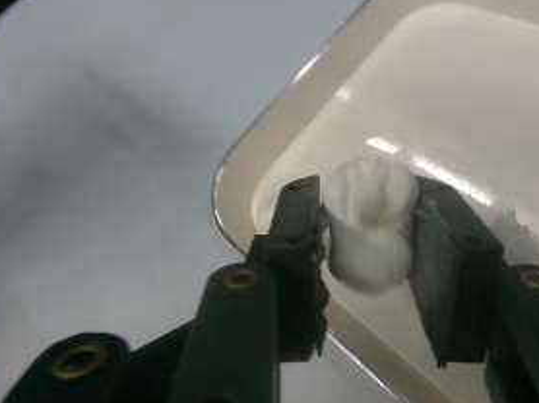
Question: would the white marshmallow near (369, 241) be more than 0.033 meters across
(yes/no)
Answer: no

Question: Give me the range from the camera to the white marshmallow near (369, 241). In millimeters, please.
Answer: 91 millimeters

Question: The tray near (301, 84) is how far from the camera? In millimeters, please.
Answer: 176 millimeters

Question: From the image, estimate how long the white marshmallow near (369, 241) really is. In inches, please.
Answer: 1.2 inches

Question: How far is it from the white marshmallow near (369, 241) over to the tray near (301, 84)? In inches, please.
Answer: 4.1 inches

